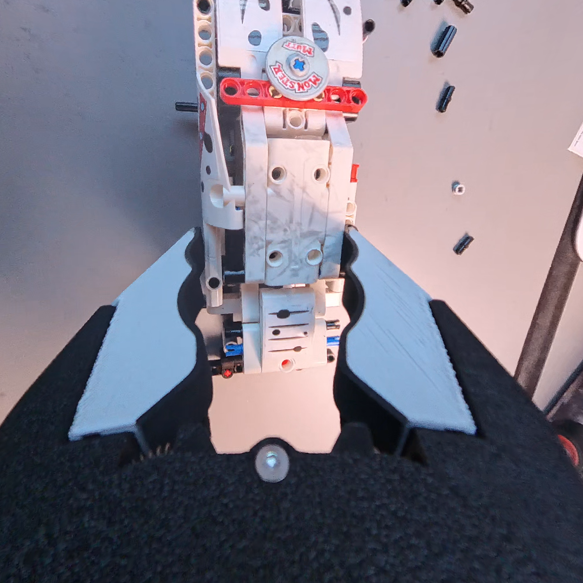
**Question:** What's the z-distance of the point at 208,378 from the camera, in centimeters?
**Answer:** ~7.7 cm

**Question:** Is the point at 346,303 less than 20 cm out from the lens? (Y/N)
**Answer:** Y

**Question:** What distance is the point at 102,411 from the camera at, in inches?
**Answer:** ~2.5 in

